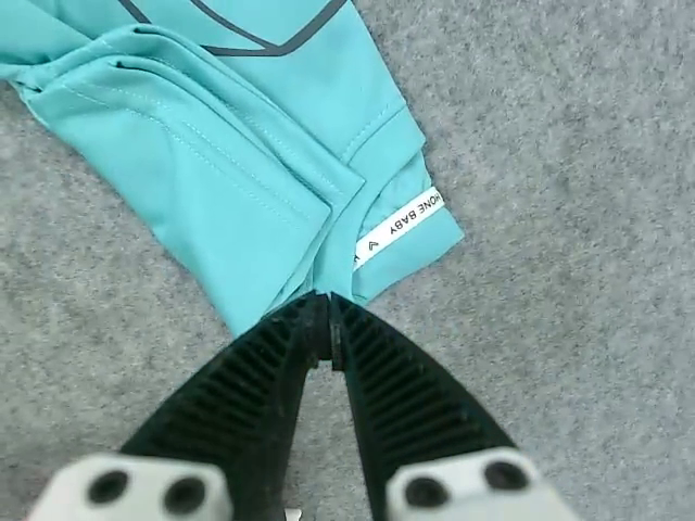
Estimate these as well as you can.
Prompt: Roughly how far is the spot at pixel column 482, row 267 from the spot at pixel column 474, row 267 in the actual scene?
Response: 0.5 centimetres

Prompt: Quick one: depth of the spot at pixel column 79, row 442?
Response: 25.7 centimetres

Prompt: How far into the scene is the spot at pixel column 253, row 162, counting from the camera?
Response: 21.5 centimetres

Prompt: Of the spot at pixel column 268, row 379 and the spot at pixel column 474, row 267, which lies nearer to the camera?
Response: the spot at pixel column 268, row 379

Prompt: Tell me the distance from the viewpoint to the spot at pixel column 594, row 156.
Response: 24.9 centimetres

